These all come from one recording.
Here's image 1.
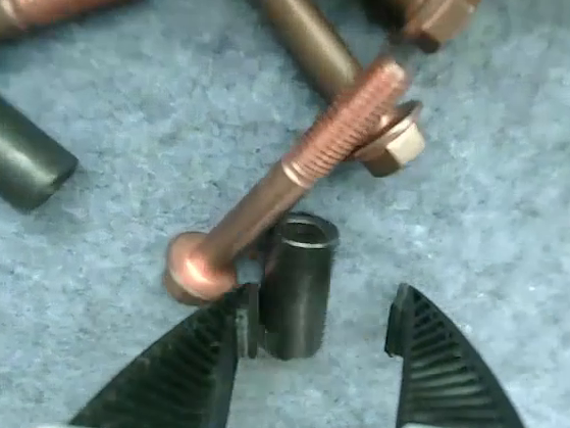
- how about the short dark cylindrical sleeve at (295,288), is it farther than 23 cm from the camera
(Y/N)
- N
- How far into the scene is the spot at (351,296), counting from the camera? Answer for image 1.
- 12.8 cm from the camera.
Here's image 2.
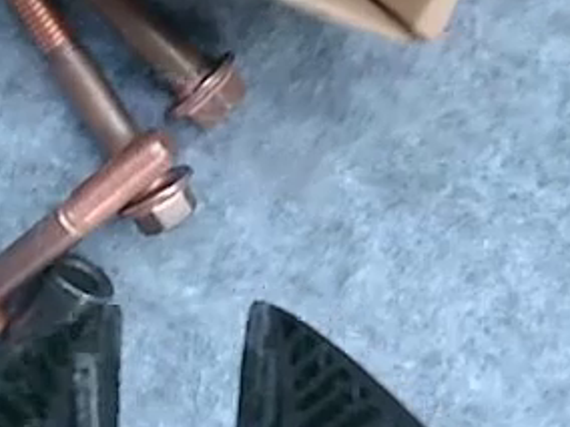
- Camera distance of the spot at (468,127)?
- Looks like 21.5 cm.
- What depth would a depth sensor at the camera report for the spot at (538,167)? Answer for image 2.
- Its depth is about 22.0 cm.
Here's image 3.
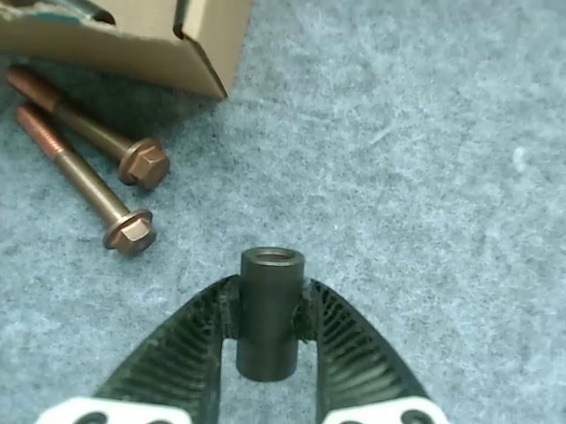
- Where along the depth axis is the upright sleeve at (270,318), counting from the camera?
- Its depth is about 11.0 cm.
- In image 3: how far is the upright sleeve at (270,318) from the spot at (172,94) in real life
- Just about 10.1 cm.
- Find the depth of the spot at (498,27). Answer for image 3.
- About 15.8 cm.
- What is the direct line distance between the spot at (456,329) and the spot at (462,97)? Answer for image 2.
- Roughly 6.1 cm in a straight line.
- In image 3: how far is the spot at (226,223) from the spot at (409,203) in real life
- It's about 7.2 cm.
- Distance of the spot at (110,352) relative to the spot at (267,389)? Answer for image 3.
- ~6.3 cm
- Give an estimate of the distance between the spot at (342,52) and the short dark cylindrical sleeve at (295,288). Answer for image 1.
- Roughly 5.4 cm in a straight line.
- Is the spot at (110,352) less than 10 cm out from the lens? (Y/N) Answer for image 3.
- N
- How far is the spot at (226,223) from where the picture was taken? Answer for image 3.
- The camera is 15.8 cm from the spot at (226,223).
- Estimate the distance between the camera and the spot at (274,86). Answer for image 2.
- It's about 20.8 cm away.
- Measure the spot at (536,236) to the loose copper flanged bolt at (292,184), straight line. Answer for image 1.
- They're about 6.8 cm apart.
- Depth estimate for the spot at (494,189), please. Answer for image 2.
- 22.2 cm or so.
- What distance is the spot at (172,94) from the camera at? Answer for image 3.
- Roughly 16.1 cm from the viewpoint.
